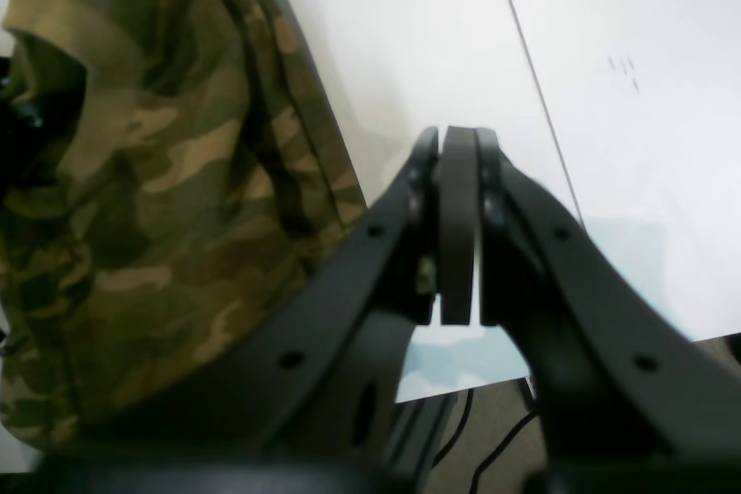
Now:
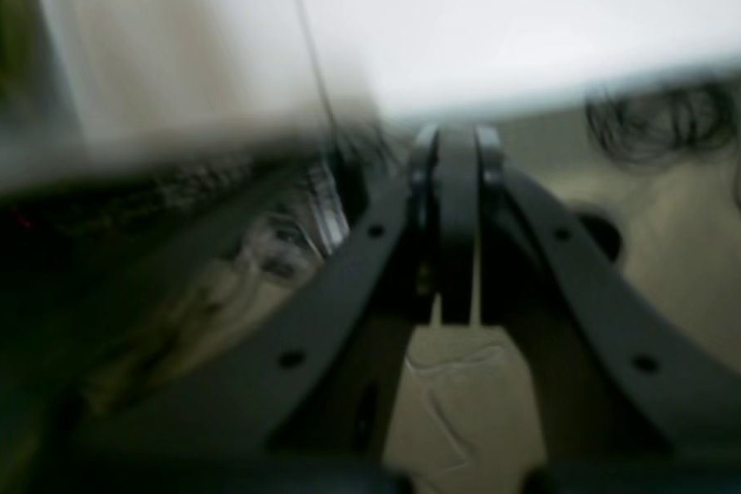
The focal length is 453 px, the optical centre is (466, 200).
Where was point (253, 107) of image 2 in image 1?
hidden
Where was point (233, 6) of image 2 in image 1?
hidden
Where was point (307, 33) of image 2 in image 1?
hidden
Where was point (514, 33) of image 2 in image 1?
out of view
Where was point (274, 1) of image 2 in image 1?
hidden
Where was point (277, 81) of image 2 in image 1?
hidden
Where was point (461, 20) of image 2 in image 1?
out of view
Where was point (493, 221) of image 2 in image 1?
on the gripper
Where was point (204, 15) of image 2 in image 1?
hidden
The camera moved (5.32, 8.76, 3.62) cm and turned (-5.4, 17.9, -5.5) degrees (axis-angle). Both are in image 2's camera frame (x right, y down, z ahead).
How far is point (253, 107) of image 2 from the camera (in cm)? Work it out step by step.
Match in image 1: hidden, so can't triangulate
Depth ≈ 18.1 cm
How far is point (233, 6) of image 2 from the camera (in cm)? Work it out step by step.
Match in image 1: hidden, so can't triangulate
Depth ≈ 17.0 cm
